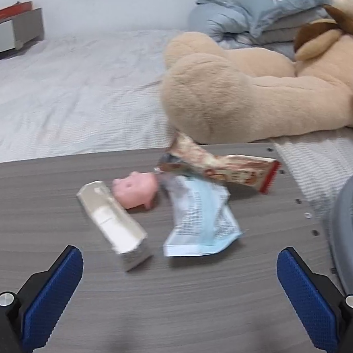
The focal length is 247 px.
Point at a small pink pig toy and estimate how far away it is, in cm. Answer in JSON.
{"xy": [136, 188], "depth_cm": 23.9}
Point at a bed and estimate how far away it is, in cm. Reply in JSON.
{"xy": [52, 92], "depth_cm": 69.3}
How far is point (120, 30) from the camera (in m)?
1.440
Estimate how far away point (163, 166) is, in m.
0.241
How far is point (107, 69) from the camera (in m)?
0.838
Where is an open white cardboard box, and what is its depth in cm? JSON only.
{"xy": [116, 220], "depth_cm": 19.9}
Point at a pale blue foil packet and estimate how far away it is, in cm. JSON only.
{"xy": [200, 220], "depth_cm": 20.6}
